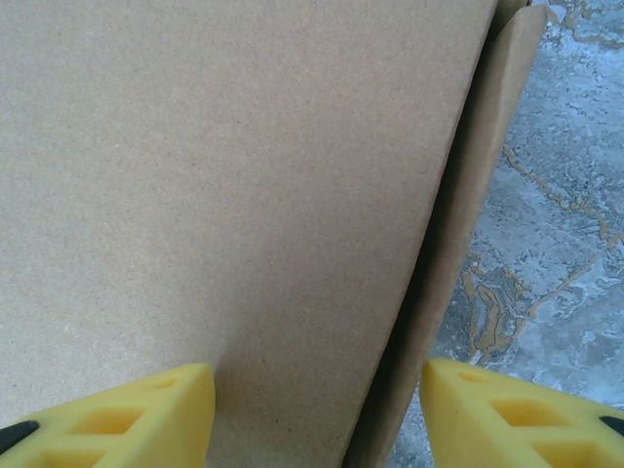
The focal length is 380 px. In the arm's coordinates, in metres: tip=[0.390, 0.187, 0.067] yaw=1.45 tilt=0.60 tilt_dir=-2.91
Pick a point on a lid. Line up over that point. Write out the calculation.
Lid: at (225, 175)
Spot straight below the gripper: (317, 378)
Gap right in the picture: about -0.020 m
Gap up in the picture: about 0.050 m
Picture right, in the arm's axes = (cos(yaw), sin(yaw)) = (cos(1.45), sin(1.45)) = (0.121, 0.993)
Picture up, in the arm's axes = (-sin(yaw), cos(yaw)) = (-0.993, 0.121)
Move = gap right * picture right + gap up * picture up = -0.020 * (0.121, 0.993) + 0.050 * (-0.993, 0.121) = (-0.052, -0.014) m
Target = tip + move = (0.390, 0.187) + (-0.052, -0.014) = (0.338, 0.173) m
Length of the move = sqrt((-0.052)^2 + (-0.014)^2) = 0.054 m
Lined up before moving (within 0.02 m)? 0.054 >= 0.02, so no
